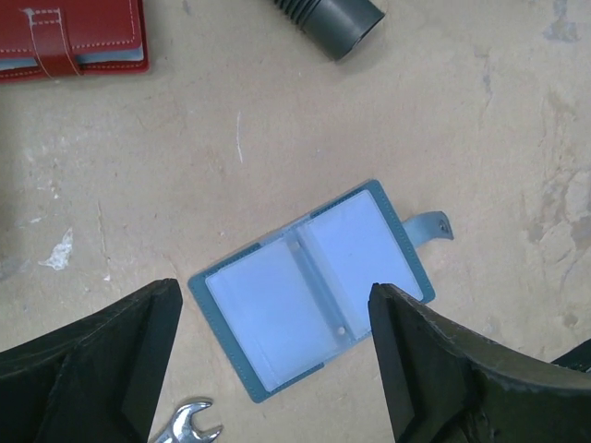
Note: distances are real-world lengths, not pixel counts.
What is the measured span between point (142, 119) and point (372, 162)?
0.17 metres

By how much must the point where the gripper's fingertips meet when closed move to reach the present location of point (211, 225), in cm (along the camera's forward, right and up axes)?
(13.7, -5.2, 2.2)

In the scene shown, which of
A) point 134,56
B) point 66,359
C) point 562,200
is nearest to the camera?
point 66,359

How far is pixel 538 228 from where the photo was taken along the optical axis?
329 millimetres

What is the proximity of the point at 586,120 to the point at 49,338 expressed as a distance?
1.330 ft

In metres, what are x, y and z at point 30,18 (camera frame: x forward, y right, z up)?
(0.232, -0.156, 0.119)

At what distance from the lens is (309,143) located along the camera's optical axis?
0.971 feet

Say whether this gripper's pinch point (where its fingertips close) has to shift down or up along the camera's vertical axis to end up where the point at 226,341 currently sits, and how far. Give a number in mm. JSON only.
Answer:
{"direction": "down", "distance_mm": 61}

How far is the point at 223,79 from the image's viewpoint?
28.5 centimetres

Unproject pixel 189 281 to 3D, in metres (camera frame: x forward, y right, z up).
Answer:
(0.281, -0.075, -0.042)

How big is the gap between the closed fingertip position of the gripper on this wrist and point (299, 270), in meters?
0.14

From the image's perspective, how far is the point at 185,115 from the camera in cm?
28.1

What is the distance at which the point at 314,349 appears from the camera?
0.949 feet

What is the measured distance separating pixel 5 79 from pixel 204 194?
0.15 meters

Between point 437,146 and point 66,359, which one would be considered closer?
point 66,359

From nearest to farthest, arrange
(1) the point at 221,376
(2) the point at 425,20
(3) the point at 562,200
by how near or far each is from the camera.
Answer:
(1) the point at 221,376 → (2) the point at 425,20 → (3) the point at 562,200

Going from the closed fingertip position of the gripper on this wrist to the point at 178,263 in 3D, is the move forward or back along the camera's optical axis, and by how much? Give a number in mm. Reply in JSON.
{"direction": "forward", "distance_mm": 134}

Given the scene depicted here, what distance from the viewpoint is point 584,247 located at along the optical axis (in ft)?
1.10

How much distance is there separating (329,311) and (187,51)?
0.695 feet

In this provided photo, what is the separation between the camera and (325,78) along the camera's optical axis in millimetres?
297

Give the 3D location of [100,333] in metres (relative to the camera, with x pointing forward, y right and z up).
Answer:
(0.090, -0.044, -0.026)

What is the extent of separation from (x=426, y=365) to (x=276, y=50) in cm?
25.9

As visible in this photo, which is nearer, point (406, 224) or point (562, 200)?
point (406, 224)

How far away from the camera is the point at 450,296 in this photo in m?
0.32

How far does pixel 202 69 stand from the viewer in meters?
0.28

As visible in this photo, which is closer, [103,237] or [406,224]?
[103,237]

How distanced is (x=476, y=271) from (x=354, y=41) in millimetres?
200
